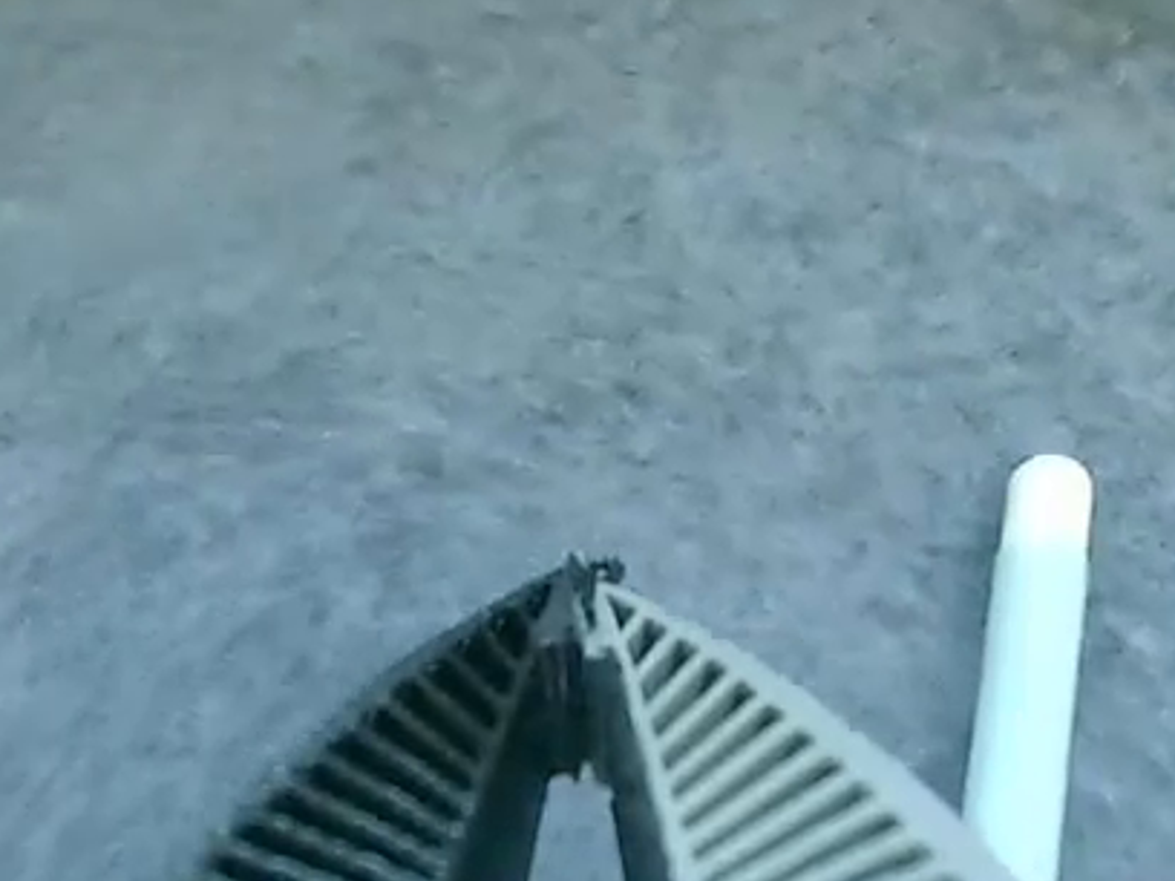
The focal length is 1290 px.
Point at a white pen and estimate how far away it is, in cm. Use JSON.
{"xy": [1029, 640], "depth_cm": 17.3}
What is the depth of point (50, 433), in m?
0.246
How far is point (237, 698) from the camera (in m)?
0.209
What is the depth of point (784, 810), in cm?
9.4
